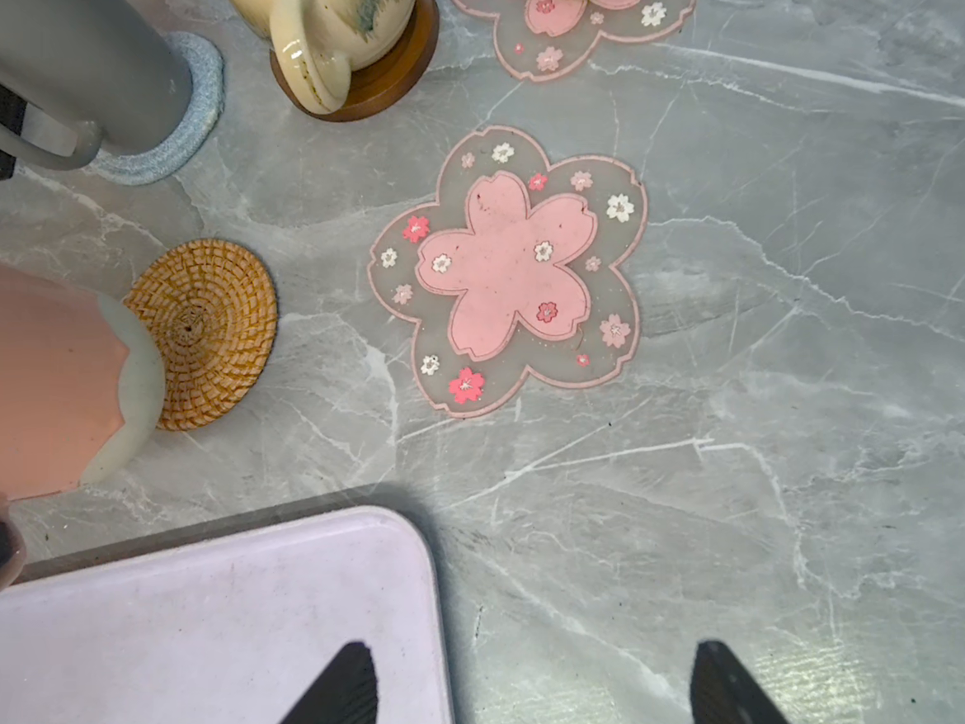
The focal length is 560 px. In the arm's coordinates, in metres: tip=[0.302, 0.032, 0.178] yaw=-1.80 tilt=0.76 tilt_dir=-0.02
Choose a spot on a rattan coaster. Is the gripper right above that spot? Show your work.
Rattan coaster: pixel (201, 297)
Spot straight below the gripper: (608, 581)
Offset right in the picture: about -0.232 m
Offset up in the picture: about 0.141 m
Picture right, in the arm's axes = (cos(yaw), sin(yaw)) = (cos(-1.80), sin(-1.80)) = (-0.227, -0.974)
Picture up, in the arm's axes = (-sin(yaw), cos(yaw)) = (0.974, -0.227)
Move = offset right * picture right + offset up * picture up = -0.232 * (-0.227, -0.974) + 0.141 * (0.974, -0.227) = (0.190, 0.194) m
Target = tip + move = (0.302, 0.032) + (0.190, 0.194) = (0.492, 0.226) m
Distance to move = sqrt(0.190^2 + 0.194^2) = 0.272 m
Lined up (within 0.02 m)? 0.272 >= 0.02, so no
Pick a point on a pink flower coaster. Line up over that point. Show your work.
Pink flower coaster: pixel (493, 262)
Spot straight below the gripper: (608, 581)
Offset right in the picture: about -0.056 m
Offset up in the picture: about 0.149 m
Picture right, in the arm's axes = (cos(yaw), sin(yaw)) = (cos(-1.80), sin(-1.80)) = (-0.227, -0.974)
Picture up, in the arm's axes = (-sin(yaw), cos(yaw)) = (0.974, -0.227)
Move = offset right * picture right + offset up * picture up = -0.056 * (-0.227, -0.974) + 0.149 * (0.974, -0.227) = (0.158, 0.021) m
Target = tip + move = (0.302, 0.032) + (0.158, 0.021) = (0.460, 0.053) m
Distance to move = sqrt(0.158^2 + 0.021^2) = 0.159 m
Lined up before the move (within 0.02 m)? 0.159 >= 0.02, so no
